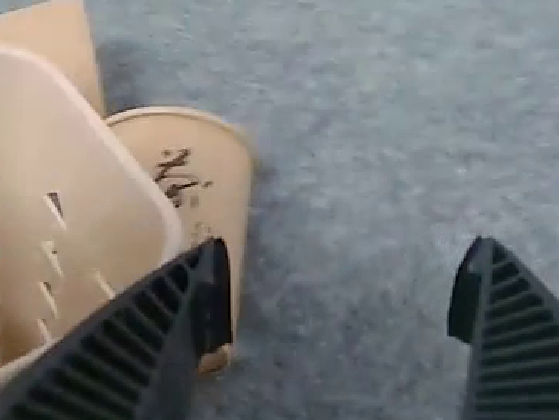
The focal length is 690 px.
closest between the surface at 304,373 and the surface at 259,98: the surface at 304,373
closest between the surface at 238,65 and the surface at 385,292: the surface at 385,292
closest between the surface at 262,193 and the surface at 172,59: the surface at 262,193
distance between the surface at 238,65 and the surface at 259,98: 35mm
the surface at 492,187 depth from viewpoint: 404mm
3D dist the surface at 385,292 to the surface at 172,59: 210mm
